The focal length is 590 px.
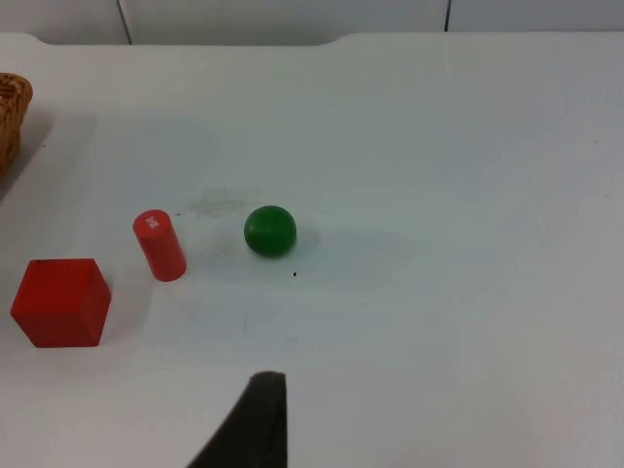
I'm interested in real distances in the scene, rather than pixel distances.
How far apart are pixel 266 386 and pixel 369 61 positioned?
0.647 metres

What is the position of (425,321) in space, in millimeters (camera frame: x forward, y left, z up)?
(461, -89, -55)

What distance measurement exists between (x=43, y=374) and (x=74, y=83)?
1.262 ft

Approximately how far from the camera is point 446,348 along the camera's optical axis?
445mm

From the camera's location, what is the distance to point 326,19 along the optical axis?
747 mm

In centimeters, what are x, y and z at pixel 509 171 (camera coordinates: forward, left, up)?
(56.9, -18.9, 7.6)

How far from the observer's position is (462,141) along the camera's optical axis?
23.60 inches

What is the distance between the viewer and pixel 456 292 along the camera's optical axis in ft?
1.569

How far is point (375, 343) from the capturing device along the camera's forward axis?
0.450 meters

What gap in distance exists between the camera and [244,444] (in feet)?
0.276

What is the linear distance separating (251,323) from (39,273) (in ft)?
0.525

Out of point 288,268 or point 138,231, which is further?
point 288,268

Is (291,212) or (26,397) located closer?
(26,397)

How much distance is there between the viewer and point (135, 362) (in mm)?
448

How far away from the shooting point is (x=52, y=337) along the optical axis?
0.447 m

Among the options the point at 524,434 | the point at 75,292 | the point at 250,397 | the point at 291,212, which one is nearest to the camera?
the point at 250,397

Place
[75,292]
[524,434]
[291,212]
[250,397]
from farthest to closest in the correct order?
[291,212] > [75,292] > [524,434] > [250,397]

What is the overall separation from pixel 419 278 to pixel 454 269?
3.1 centimetres

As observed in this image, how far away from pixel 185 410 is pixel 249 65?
17.19 inches

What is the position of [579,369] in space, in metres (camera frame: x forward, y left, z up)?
(0.430, -0.193, -0.085)

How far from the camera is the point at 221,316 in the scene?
0.472 m

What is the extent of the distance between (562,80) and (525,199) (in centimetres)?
20.1

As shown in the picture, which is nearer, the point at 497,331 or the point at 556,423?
the point at 556,423
